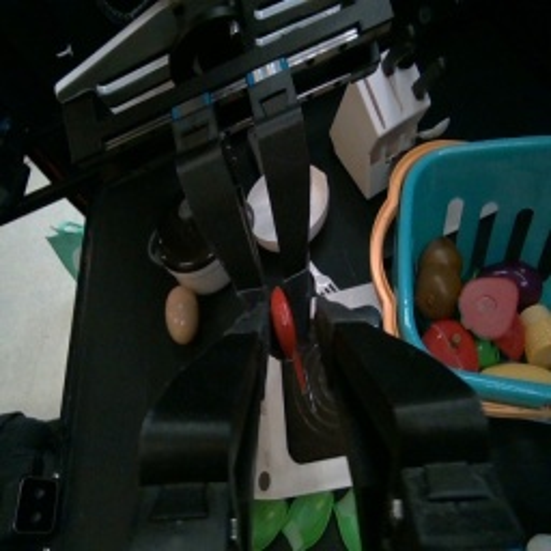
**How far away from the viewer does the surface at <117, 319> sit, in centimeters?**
The camera is separated from the surface at <117, 319> by 46.1cm.

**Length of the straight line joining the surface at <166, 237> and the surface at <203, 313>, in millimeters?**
The surface at <166, 237> and the surface at <203, 313> are 84mm apart.

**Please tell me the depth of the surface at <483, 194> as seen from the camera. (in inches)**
The depth of the surface at <483, 194> is 12.5in.

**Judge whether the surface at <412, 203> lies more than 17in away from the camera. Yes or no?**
no

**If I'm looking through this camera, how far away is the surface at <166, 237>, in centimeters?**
The surface at <166, 237> is at a depth of 41.7cm.

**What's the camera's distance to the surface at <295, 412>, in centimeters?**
The estimated depth of the surface at <295, 412> from the camera is 33.4cm.

